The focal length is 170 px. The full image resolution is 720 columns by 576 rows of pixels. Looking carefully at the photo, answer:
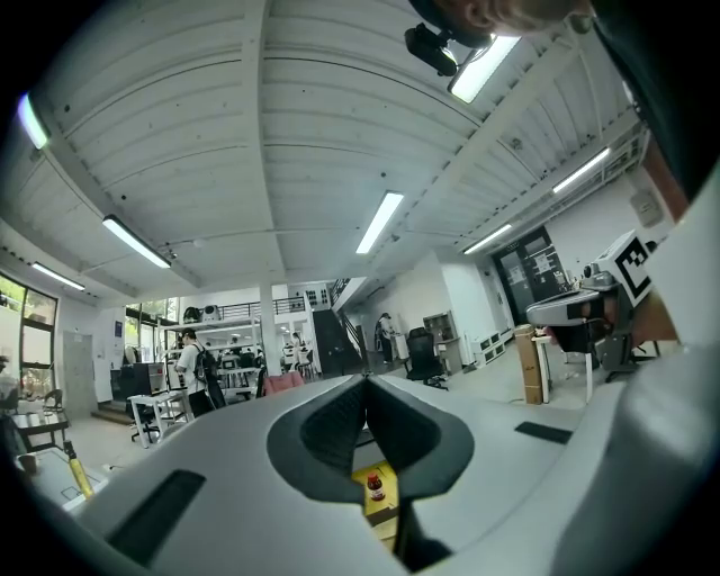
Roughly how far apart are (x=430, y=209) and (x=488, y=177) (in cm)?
104.4

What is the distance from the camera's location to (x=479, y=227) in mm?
3287

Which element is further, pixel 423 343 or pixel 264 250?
pixel 423 343

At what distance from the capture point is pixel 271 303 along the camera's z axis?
316.6cm

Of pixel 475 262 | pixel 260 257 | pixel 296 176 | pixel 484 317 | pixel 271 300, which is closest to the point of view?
pixel 296 176

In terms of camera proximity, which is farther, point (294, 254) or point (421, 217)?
point (294, 254)

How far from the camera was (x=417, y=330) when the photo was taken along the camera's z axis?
10.167 ft

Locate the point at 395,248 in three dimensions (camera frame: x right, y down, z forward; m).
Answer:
(0.694, -0.890, 3.610)

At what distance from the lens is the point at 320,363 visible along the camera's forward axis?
5.008 meters

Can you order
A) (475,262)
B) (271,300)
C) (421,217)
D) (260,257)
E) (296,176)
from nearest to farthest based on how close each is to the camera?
1. (296,176)
2. (421,217)
3. (260,257)
4. (271,300)
5. (475,262)

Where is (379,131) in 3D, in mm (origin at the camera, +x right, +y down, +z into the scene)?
(147, -1440, 1219)

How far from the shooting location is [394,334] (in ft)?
15.846

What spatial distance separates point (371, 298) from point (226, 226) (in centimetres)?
493.4

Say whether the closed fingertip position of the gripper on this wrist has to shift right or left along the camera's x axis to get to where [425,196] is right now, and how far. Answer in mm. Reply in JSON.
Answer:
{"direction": "right", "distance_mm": 864}

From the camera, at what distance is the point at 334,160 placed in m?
1.443

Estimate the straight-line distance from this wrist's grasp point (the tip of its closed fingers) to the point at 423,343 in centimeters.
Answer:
312.7

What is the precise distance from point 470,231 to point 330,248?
3.125 meters

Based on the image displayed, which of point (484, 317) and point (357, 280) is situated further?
point (357, 280)

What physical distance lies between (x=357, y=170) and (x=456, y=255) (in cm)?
345.2

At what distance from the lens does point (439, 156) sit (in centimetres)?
155.5

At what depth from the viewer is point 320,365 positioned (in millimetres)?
4825

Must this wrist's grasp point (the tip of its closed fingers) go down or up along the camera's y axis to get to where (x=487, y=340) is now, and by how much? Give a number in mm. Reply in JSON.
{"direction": "down", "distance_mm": 1075}

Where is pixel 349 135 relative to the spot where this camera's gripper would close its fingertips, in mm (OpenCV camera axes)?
(-135, -1432, 1111)

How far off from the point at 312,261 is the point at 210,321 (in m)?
2.211

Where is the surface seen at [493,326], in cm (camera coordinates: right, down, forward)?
(338.1, 99.1, 376.4)

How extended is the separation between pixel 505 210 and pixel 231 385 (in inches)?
307.18

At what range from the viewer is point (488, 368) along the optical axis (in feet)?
9.157
